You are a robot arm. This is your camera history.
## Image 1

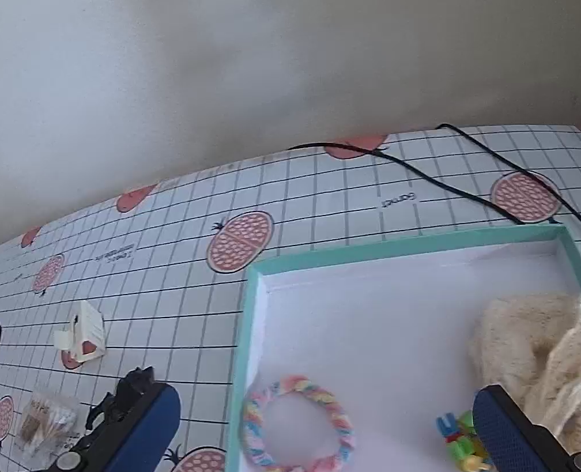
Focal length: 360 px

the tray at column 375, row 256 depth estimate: 238mm
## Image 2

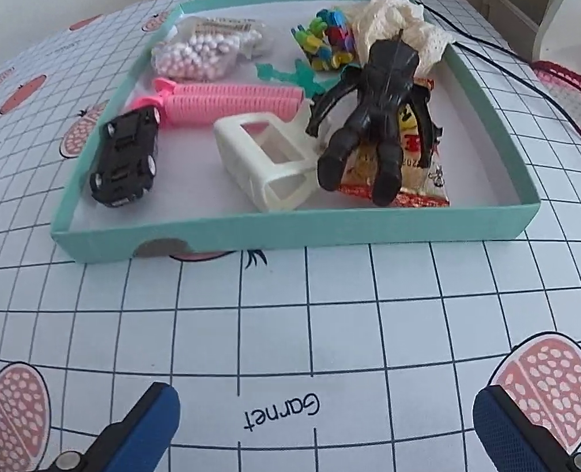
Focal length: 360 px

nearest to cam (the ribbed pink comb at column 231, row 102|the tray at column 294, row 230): the tray
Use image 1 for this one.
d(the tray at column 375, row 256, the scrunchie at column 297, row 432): 127mm
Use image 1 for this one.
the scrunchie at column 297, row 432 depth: 192mm
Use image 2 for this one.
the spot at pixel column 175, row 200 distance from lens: 179mm
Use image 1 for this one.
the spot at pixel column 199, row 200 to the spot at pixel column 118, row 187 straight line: 265mm
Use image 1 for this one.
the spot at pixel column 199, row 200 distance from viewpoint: 384mm
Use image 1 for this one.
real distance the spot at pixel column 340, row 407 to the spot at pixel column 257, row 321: 85mm
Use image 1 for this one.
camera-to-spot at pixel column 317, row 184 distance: 337mm
